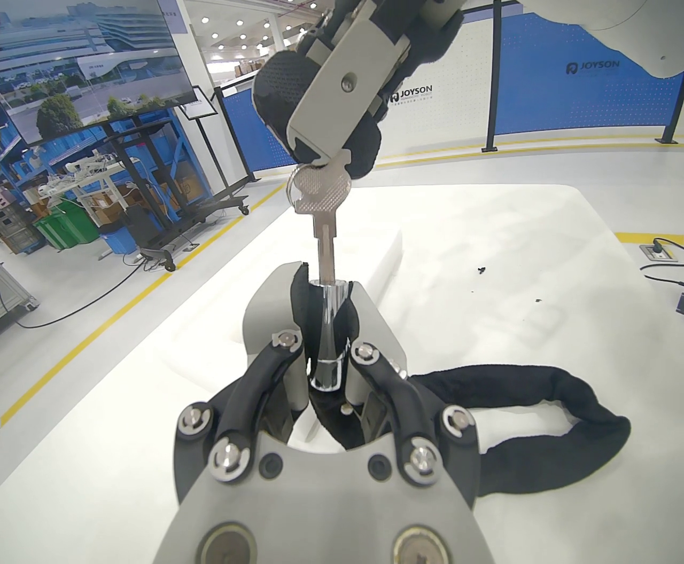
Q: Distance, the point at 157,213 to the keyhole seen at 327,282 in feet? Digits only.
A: 8.4
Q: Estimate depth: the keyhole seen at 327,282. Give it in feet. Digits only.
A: 0.4
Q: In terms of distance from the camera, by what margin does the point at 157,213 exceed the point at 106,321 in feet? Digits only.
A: 1.8
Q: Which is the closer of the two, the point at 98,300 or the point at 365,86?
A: point at 365,86
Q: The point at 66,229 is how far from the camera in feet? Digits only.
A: 10.7
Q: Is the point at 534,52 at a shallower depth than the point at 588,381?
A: No
